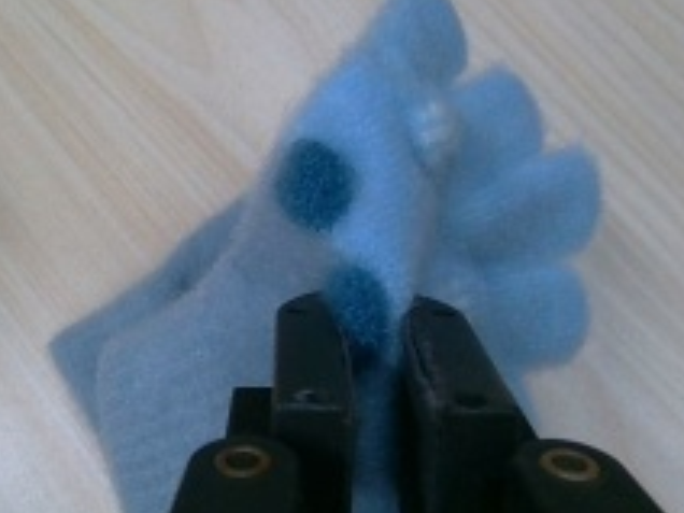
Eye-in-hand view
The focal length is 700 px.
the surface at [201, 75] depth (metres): 0.211
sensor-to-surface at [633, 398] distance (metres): 0.188
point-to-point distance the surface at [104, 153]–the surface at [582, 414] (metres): 0.152
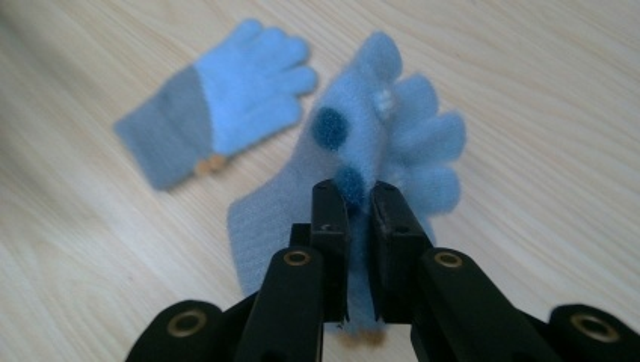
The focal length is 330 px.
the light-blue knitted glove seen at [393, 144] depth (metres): 0.107
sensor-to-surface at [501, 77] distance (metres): 0.228
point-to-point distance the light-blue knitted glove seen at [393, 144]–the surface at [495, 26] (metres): 0.196
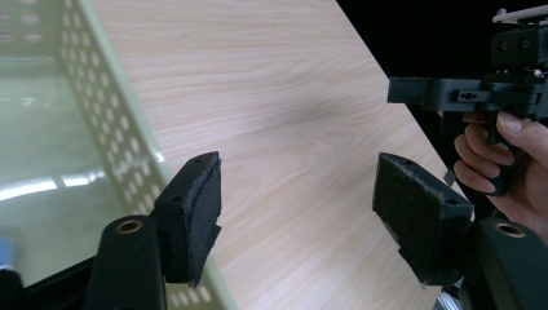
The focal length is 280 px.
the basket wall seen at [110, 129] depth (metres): 0.180
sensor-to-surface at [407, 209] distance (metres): 0.081
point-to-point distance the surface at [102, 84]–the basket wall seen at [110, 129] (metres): 0.029
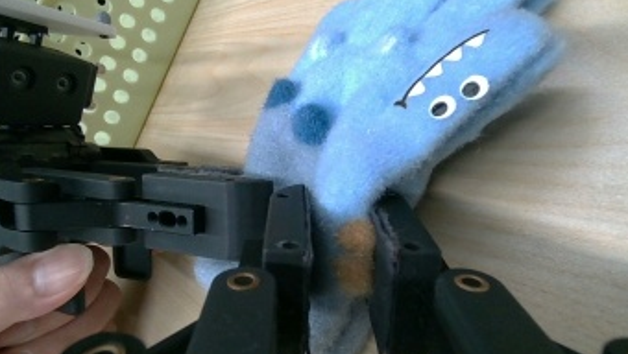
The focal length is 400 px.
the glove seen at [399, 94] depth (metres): 0.095
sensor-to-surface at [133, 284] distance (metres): 0.210
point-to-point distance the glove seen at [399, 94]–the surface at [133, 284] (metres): 0.181
